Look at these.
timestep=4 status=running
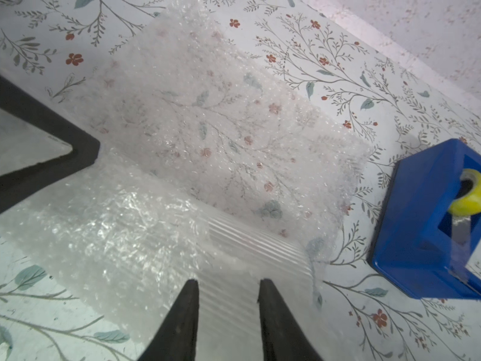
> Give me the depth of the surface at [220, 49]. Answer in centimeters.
27.4 centimetres
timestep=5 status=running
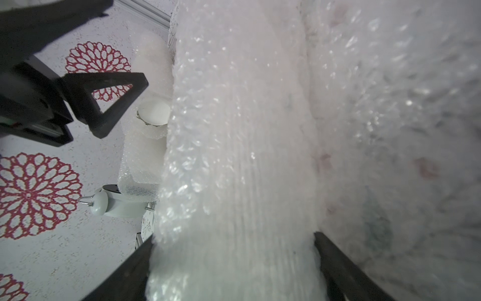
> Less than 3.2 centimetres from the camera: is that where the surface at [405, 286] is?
no
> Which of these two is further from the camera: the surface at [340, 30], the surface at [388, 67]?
the surface at [340, 30]
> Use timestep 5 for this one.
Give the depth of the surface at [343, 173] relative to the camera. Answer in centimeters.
10.1 centimetres
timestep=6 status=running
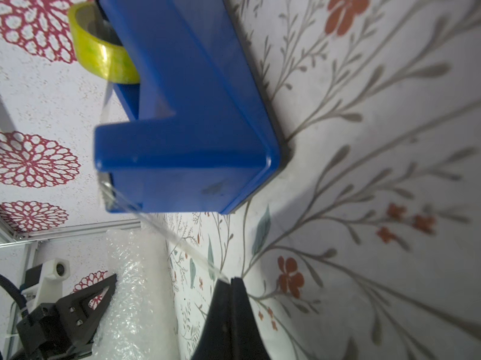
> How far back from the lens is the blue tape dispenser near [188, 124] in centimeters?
6.8 centimetres
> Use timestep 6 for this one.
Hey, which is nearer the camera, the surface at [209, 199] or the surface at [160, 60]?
the surface at [160, 60]
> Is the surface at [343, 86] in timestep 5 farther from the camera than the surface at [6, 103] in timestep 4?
yes
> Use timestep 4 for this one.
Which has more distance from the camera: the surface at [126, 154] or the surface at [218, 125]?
the surface at [218, 125]
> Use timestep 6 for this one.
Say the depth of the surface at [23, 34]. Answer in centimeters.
30.3 centimetres
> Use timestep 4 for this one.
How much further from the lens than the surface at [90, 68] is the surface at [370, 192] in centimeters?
5.1 centimetres
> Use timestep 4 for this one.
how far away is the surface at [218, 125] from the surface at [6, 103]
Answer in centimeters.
18.0 centimetres
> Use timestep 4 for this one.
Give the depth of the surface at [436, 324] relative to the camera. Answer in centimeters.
23.3 centimetres
